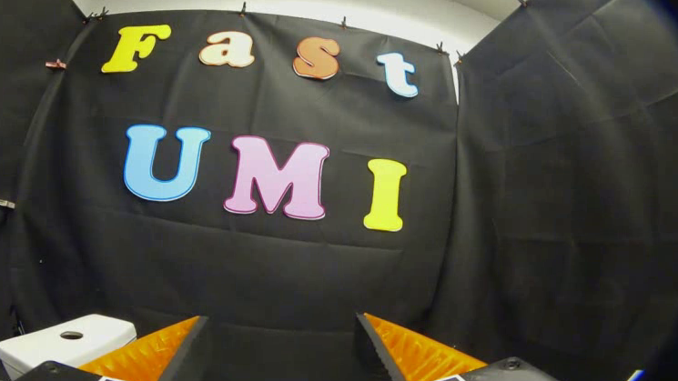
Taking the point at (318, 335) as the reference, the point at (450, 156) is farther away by 329 mm.
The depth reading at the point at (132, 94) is 892 mm.
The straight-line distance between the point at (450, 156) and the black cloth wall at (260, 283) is 1005 mm.
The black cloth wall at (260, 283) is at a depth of 927 mm.
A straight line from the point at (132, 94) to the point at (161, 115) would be 183 mm long.
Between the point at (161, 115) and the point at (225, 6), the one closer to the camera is the point at (161, 115).
